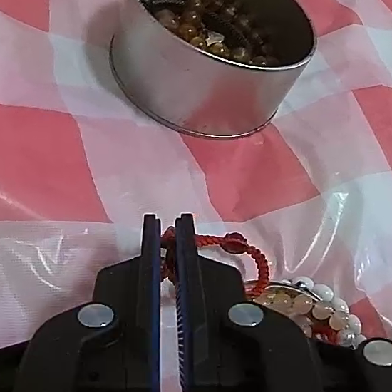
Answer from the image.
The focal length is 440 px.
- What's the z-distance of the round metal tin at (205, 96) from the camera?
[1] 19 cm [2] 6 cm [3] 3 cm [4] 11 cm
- [1]
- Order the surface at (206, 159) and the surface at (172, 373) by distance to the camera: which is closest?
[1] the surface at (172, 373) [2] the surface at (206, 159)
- [1]
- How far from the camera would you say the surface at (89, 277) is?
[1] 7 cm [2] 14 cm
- [2]
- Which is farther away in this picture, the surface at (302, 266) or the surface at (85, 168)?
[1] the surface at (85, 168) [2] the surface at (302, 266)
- [2]
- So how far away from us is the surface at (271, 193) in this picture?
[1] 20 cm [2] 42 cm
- [1]
